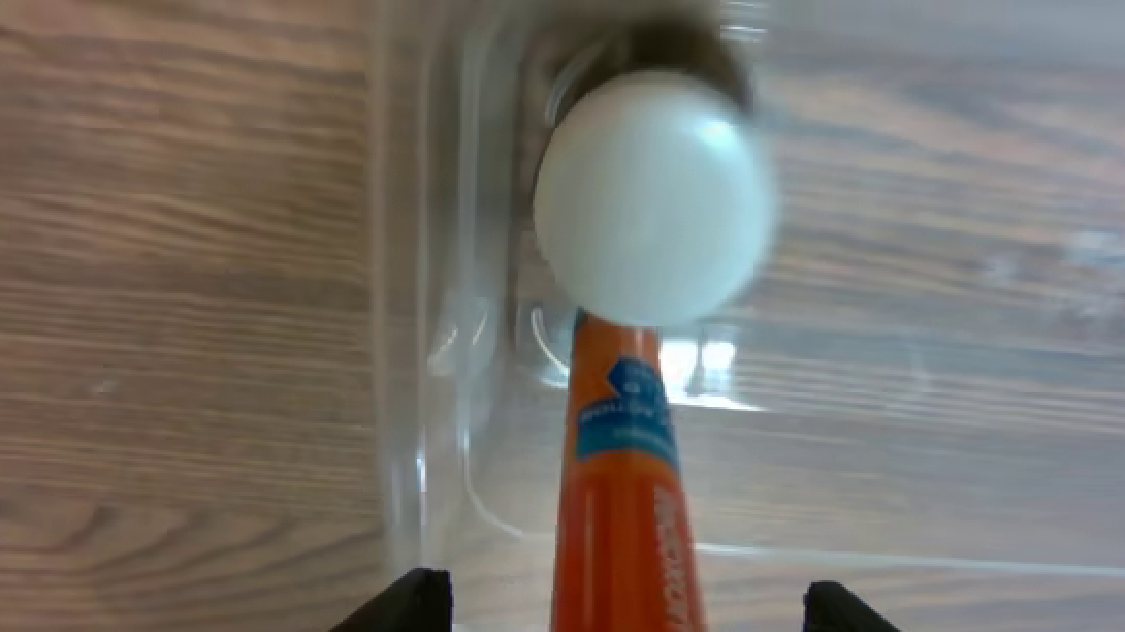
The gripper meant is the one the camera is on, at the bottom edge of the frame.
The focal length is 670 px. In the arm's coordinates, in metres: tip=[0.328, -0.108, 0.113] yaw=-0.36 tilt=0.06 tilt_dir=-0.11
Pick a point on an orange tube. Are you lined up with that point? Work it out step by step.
Orange tube: at (622, 533)
Spot straight below the gripper: (603, 375)
Gap right in the image ~ 0.002 m
Gap up in the image ~ -0.008 m
Image right, in the arm's axes = (cos(yaw), sin(yaw)) = (cos(-0.36), sin(-0.36)) = (0.936, -0.352)
Image up, in the arm's axes = (-sin(yaw), cos(yaw)) = (0.352, 0.936)
Move = gap right * image right + gap up * image up = 0.002 * (0.936, -0.352) + (-0.008) * (0.352, 0.936) = (-0.001, -0.008) m
New position = tip + move = (0.328, -0.108) + (-0.001, -0.008) = (0.327, -0.116) m
Distance to move = sqrt((-0.001)**2 + (-0.008)**2) = 0.008 m
Lined up (within 0.02 m)? 0.008 < 0.02, so yes
